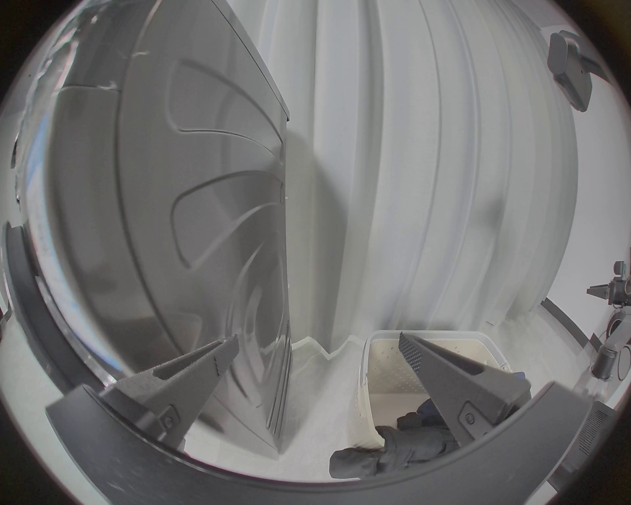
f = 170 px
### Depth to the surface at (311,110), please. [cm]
approximately 41.2 cm

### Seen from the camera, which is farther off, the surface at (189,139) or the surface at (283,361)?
the surface at (283,361)

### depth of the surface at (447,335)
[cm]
approximately 36.8 cm

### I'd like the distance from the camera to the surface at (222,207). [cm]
approximately 12.8 cm

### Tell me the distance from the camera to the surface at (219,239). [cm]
approximately 12.8 cm

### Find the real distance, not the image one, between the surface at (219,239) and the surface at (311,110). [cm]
approximately 49.7 cm

